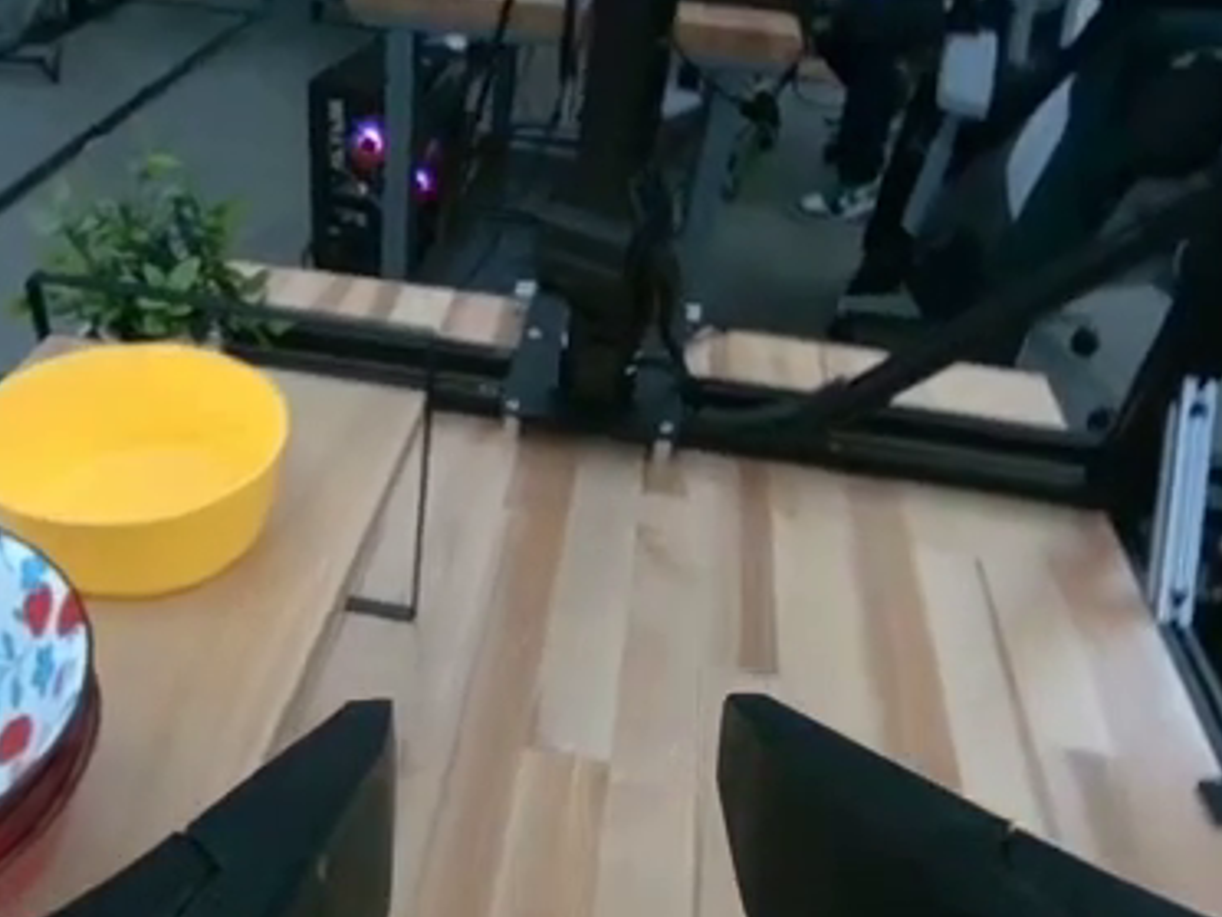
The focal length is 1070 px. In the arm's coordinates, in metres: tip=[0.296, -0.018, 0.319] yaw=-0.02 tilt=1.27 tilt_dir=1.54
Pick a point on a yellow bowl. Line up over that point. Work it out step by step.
Yellow bowl: pixel (123, 442)
Spot straight below the gripper: below the image
Gap right in the image ≈ -0.150 m
Gap up in the image ≈ 0.300 m
Image right, in the arm's axes = (cos(yaw), sin(yaw)) = (cos(-0.02), sin(-0.02)) = (1.000, -0.020)
Image up, in the arm's axes = (-sin(yaw), cos(yaw)) = (0.020, 1.000)
Move = gap right × image right + gap up × image up = -0.150 × (1.000, -0.020) + 0.300 × (0.020, 1.000) = (-0.144, 0.303) m
Target = tip + move = (0.296, -0.018) + (-0.144, 0.303) = (0.152, 0.285) m
Distance to move = √((-0.144)² + 0.303²) = 0.335 m
Lined up already (within 0.02 m)? 0.335 ≥ 0.02, so no
